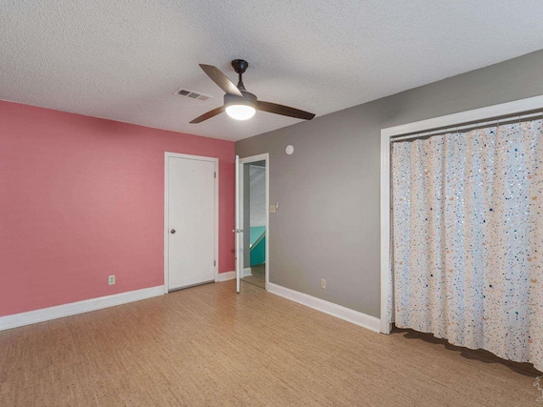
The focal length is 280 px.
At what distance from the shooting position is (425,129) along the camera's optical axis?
2.63 metres

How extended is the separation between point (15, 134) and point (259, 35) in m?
3.08

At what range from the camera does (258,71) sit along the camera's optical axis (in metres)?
2.40

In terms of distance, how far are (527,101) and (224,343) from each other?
330cm

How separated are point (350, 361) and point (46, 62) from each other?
11.6ft

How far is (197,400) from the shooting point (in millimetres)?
1968

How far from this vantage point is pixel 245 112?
218 centimetres

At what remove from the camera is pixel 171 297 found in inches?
163

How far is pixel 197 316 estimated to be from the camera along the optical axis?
343cm

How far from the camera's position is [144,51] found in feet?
6.98

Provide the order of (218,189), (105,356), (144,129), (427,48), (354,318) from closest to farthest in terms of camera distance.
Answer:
(427,48) → (105,356) → (354,318) → (144,129) → (218,189)

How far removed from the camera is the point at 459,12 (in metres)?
1.64

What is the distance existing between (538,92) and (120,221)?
463cm

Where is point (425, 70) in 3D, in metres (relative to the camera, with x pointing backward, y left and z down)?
(-2.34, -1.31, -1.14)

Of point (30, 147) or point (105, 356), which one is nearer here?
point (105, 356)

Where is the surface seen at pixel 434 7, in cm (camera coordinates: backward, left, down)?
(-160, -95, -115)

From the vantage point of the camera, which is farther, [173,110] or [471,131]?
[173,110]

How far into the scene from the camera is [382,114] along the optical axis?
2964 mm

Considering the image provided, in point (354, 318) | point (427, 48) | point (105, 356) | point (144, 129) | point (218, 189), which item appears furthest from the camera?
point (218, 189)

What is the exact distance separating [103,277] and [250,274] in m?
2.49

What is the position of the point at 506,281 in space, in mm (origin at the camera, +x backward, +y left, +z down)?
(-2164, -1875, 625)

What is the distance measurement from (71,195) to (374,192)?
366 centimetres

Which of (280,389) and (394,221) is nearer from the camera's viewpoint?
(280,389)
